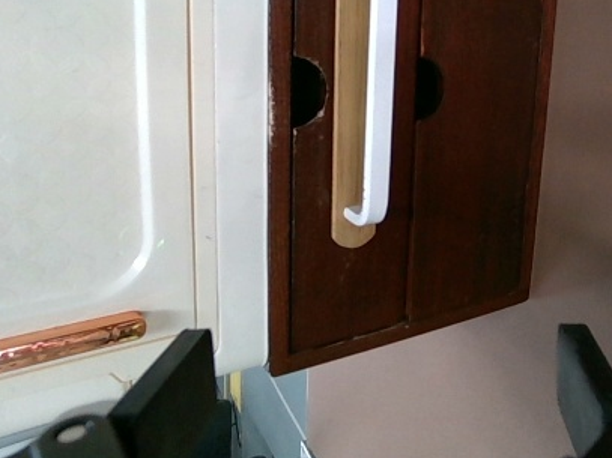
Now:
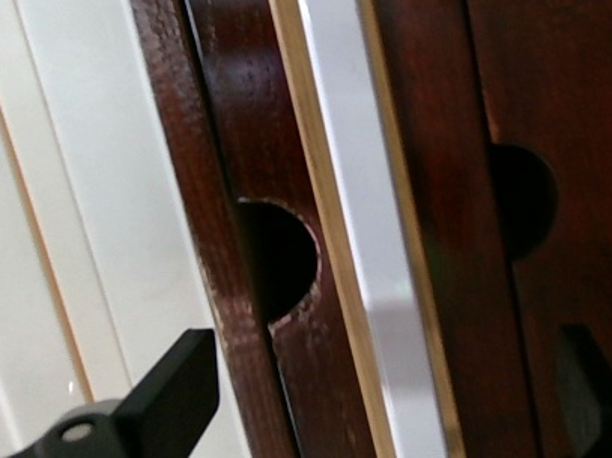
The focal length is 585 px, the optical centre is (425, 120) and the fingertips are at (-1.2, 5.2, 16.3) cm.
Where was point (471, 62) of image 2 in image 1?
[419, 12]
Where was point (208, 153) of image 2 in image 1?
[288, 26]
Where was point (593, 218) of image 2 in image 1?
[456, 107]
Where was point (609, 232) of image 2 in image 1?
[463, 116]
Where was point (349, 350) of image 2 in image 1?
[331, 153]
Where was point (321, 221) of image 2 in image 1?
[334, 77]
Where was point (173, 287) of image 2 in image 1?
[251, 95]
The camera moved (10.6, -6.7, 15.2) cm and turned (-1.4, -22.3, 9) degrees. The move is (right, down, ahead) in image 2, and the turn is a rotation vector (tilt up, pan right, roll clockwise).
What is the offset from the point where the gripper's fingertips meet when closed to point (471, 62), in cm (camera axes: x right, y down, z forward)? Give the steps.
In image 1: (419, 12)
Lens distortion: small
With the camera's turn undone = (419, 12) rotated by (1.4, 22.3, -9) degrees = (637, -28)
Shift in x = 637 - 471 = 166 px
Pixels from centre = 637 - 425 = 212 px
Depth = (focal length * move right - pixels from centre * move ahead) / shift = (585 * 10.6 - 212 * 15.2) / 166 = (6201 - 3222.4) / 166 = 2978.6 / 166 = 17.9 cm
Right of the camera = (x - centre x) * depth / focal length = (471 - 425) * 17.9 / 585 = 1.4 cm
Down from the camera = (y - centre y) * depth / focal length = (62 - 120) * 17.9 / 585 = -1.8 cm
From the fingertips = (right, down, depth) - fingertips = (1.4, -1.8, 17.9) - (-1.2, 5.2, 16.3) = (2.6, -7.0, 1.6) cm
Is that point where the fingertips would close? no
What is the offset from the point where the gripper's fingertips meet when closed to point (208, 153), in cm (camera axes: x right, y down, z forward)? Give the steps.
In image 1: (288, 26)
Lens distortion: small
With the camera's turn undone = (288, 26) rotated by (1.4, 22.3, -9) degrees = (504, 17)
Shift in x = 504 - 208 = 296 px
Pixels from centre = 504 - 425 = 79 px
Depth = (focal length * move right - pixels from centre * move ahead) / shift = (585 * 10.6 - 79 * 15.2) / 296 = (6201 - 1200.8) / 296 = 5000.2 / 296 = 16.9 cm
Right of the camera = (x - centre x) * depth / focal length = (208 - 425) * 16.9 / 585 = -6.3 cm
Down from the camera = (y - centre y) * depth / focal length = (153 - 120) * 16.9 / 585 = 1.0 cm
From the fingertips = (right, down, depth) - fingertips = (-6.3, 1.0, 16.9) - (-1.2, 5.2, 16.3) = (-5.1, -4.2, 0.6) cm
Is that point where the fingertips would close? no
